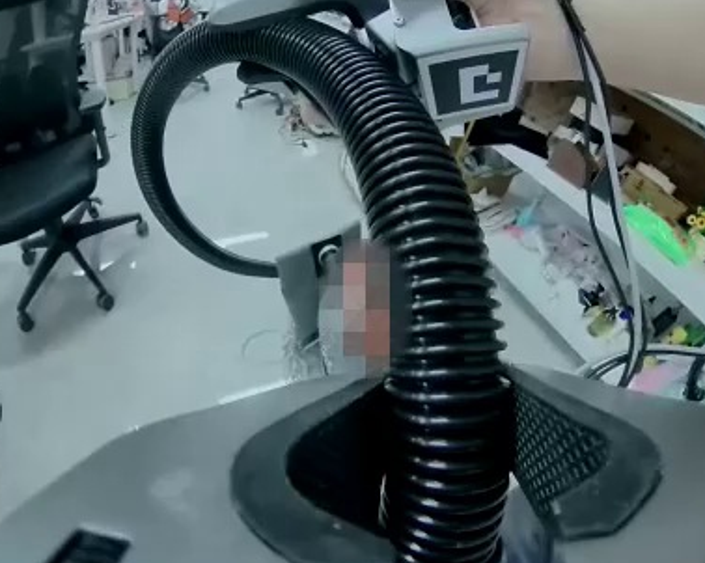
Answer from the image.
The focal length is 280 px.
Guess how far the surface at (207, 114) is from the lens. [cm] Just the number. Answer: 207
Estimate depth: the surface at (543, 327). [cm] Just the number. Answer: 104
Which one is closer up, the surface at (250, 332) or the surface at (517, 226)? Answer: surface at (250, 332)
